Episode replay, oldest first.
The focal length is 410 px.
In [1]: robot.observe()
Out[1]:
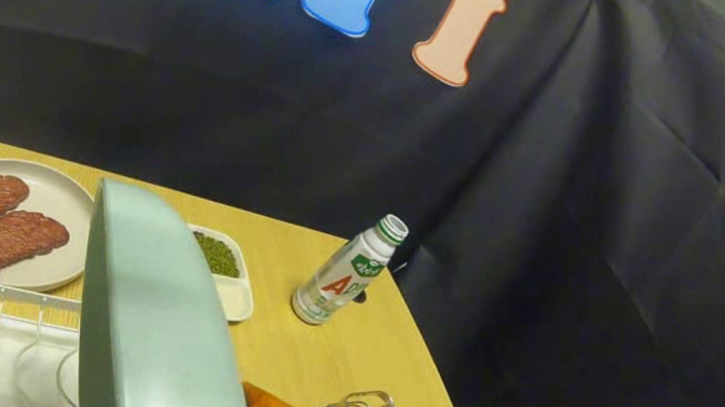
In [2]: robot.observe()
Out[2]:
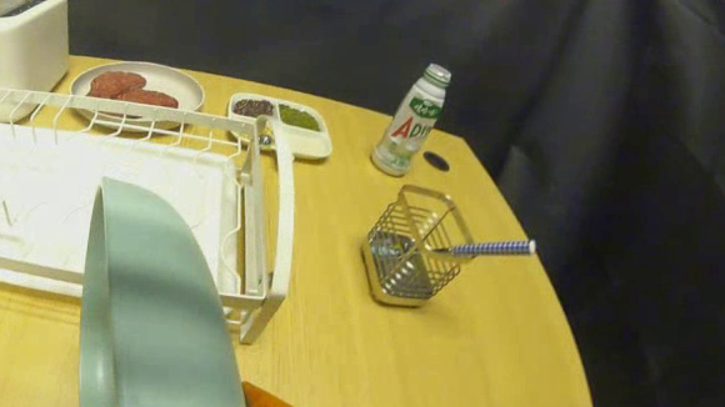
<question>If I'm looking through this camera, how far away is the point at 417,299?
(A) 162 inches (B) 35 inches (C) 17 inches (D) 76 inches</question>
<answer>(C) 17 inches</answer>
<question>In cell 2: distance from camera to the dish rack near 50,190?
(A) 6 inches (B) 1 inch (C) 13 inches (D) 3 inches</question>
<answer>(C) 13 inches</answer>
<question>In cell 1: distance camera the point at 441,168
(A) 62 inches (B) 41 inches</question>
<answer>(B) 41 inches</answer>
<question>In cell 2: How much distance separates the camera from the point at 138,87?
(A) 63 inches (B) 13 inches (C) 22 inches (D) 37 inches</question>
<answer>(C) 22 inches</answer>
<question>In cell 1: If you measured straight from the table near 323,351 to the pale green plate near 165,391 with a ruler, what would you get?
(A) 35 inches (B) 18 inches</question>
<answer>(B) 18 inches</answer>
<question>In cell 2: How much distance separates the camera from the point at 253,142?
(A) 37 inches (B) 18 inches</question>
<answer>(B) 18 inches</answer>
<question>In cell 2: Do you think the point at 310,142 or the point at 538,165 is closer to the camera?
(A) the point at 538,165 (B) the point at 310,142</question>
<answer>(B) the point at 310,142</answer>
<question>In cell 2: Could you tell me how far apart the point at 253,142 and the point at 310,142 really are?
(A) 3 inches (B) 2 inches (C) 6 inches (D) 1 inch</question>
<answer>(C) 6 inches</answer>
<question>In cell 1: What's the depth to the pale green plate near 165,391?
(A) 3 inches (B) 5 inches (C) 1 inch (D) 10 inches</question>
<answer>(A) 3 inches</answer>
